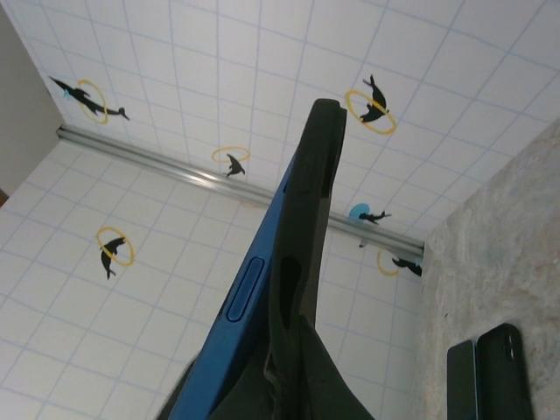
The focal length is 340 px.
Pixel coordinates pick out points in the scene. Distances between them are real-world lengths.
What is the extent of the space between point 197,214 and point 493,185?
2.029ft

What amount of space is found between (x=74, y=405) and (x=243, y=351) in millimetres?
711

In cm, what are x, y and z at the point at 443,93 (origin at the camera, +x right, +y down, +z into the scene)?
(23.9, -17.5, 50.9)

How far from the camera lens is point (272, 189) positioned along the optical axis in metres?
0.84

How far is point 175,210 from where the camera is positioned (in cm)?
82.4

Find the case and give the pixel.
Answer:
(319, 175)

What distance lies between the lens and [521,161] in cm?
51.7

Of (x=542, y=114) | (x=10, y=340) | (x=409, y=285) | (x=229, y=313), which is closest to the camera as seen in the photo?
(x=229, y=313)

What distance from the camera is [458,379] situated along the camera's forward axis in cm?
47.7

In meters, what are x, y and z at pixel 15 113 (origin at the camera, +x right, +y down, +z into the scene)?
(-1.188, -0.431, 1.501)

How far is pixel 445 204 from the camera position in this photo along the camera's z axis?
70.2cm

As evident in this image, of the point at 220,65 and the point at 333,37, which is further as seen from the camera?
the point at 220,65

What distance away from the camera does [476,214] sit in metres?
0.60

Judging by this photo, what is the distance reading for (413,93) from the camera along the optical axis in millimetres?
524

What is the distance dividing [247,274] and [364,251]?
0.78m

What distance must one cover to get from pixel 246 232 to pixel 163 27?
1.487 feet

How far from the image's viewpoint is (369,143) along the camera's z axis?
633mm

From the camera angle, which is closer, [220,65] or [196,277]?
[220,65]
